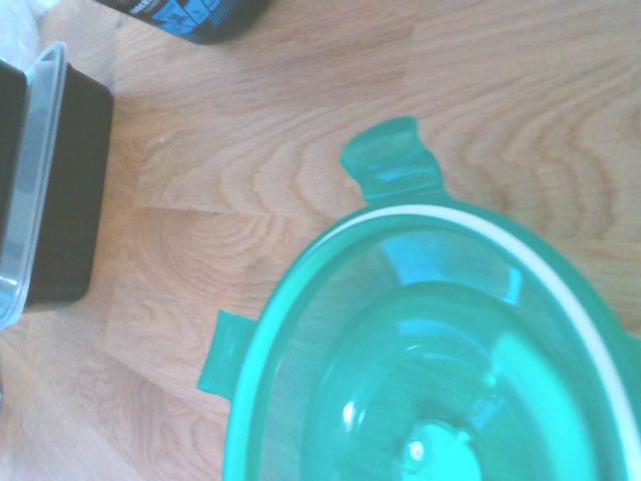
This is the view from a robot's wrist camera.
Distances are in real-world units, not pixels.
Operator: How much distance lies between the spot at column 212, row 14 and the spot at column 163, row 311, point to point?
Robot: 16.3 cm
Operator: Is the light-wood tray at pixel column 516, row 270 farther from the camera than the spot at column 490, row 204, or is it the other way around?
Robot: Not in frame
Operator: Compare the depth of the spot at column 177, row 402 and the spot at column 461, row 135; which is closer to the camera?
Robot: The spot at column 461, row 135
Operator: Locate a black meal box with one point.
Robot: column 69, row 190
